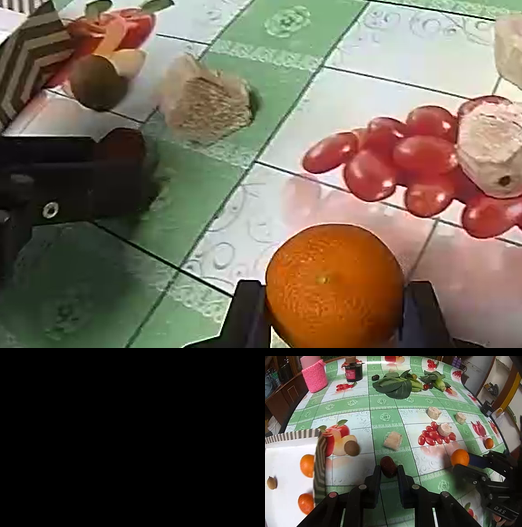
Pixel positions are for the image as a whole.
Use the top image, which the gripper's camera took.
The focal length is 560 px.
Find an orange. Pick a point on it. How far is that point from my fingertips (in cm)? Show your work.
Where the fingertips would meet: pixel (335, 308), depth ≈ 12.9 cm
Orange: pixel (336, 294), depth ≈ 10.6 cm
Ahead = object depth - fingertip depth = 10.6 - 12.9 = -2.3 cm
Right of the fingertips ≈ 0.0 cm
Down from the fingertips ≈ -0.9 cm
Straight-line distance = √(ahead² + right² + down²) = √((-2.3)² + 0.0² + (-0.9)²) = 2.5 cm
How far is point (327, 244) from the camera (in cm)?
11.3
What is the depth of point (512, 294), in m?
0.141
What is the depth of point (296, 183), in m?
0.182
